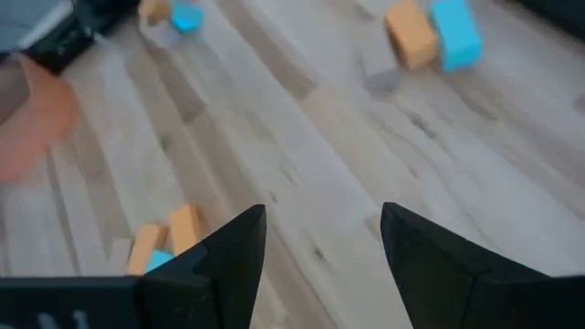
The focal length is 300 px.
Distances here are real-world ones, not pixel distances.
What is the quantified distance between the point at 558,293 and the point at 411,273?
4.4 centimetres

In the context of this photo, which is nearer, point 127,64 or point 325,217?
point 325,217

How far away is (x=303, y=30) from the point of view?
1.203 feet

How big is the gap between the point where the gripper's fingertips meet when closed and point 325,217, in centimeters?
18.8

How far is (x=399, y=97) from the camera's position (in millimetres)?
302

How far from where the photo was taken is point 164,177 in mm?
380

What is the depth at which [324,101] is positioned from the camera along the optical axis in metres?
0.330

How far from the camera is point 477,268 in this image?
0.060 meters

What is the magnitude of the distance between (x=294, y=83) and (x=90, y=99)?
359mm

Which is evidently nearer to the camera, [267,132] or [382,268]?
[382,268]

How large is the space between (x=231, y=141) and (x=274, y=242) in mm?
134

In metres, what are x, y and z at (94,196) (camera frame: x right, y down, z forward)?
(-0.284, 0.043, 0.414)

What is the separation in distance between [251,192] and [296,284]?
0.108 meters

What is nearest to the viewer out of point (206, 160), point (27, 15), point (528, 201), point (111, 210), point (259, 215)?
point (259, 215)

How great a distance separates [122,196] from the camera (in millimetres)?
396

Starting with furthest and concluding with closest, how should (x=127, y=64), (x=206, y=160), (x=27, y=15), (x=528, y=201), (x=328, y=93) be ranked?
(x=27, y=15), (x=127, y=64), (x=206, y=160), (x=328, y=93), (x=528, y=201)

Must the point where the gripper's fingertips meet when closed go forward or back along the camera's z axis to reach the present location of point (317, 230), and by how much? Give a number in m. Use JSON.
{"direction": "forward", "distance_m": 0.184}

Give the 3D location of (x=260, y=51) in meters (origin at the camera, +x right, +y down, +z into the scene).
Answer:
(-0.045, -0.149, 0.381)

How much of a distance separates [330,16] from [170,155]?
268 millimetres

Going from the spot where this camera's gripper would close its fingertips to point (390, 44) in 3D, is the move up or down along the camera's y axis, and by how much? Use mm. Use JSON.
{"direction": "up", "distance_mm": 140}

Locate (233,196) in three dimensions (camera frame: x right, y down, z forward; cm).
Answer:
(-7.0, 3.3, 33.7)

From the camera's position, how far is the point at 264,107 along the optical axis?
0.356 m

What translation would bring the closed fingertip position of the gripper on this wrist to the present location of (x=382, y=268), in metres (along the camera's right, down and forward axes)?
(0.067, 0.072, 0.155)

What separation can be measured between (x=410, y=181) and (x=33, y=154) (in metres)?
0.573

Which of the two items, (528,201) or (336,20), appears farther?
(336,20)

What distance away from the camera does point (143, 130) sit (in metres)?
0.417

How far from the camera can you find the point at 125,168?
40.8cm
